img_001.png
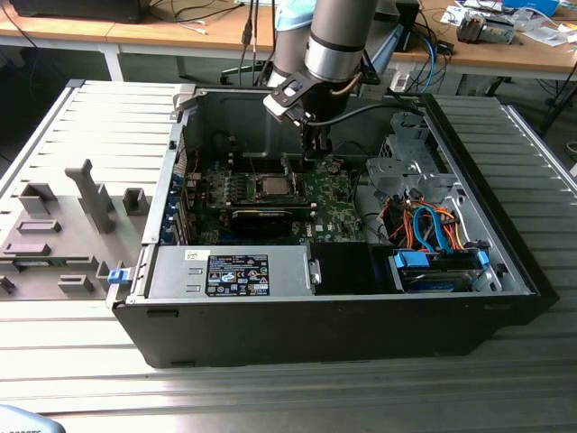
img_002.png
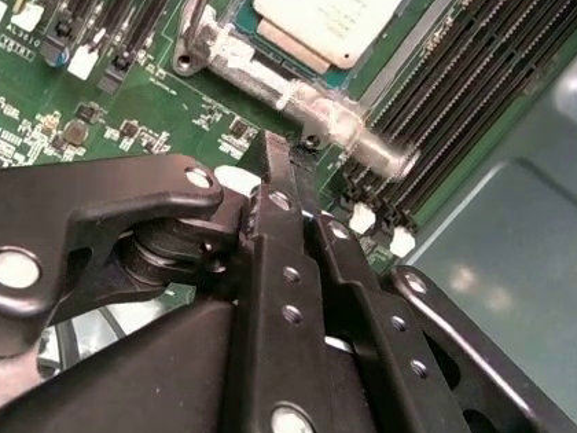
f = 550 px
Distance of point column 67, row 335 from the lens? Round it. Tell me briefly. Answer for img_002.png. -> Maybe 0.18m.
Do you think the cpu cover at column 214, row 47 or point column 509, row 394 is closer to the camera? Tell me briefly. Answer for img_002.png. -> It's point column 509, row 394.
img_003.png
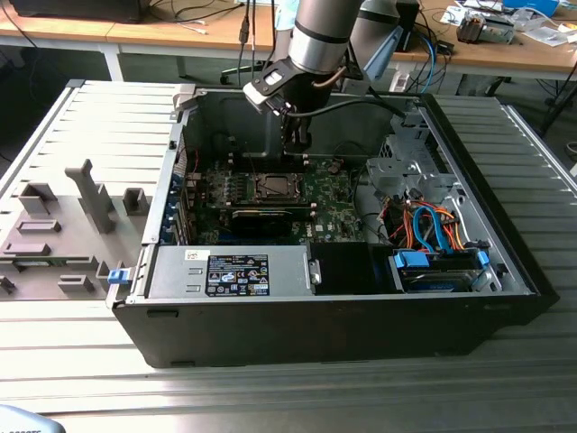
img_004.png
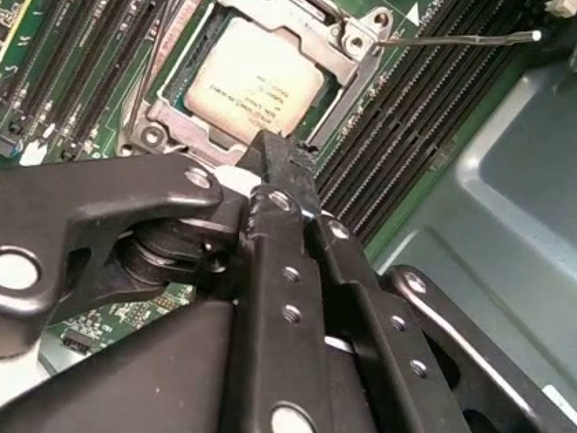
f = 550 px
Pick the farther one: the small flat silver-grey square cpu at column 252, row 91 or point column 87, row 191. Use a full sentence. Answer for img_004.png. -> The small flat silver-grey square cpu at column 252, row 91 is farther.
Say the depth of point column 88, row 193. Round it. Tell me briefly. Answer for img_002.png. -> Roughly 0.09m.
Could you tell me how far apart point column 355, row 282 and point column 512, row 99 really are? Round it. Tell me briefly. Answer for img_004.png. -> That's roughly 0.16m.
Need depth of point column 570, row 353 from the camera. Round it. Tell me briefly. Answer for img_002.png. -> 0.16m or so.
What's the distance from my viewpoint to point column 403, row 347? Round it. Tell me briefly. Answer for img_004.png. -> Depth: 0.09m.
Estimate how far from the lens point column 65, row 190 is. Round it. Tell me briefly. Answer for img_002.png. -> Close to 0.09m.
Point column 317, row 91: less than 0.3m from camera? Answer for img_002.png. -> yes
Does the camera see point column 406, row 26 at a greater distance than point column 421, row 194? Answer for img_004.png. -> no
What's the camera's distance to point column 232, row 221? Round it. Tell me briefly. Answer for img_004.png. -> The depth is 0.12m.
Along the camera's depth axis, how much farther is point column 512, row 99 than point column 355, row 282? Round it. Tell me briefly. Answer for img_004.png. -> By about 0.12m.
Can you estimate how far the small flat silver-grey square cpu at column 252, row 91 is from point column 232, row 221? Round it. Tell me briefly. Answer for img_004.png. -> Straight line: 0.10m.
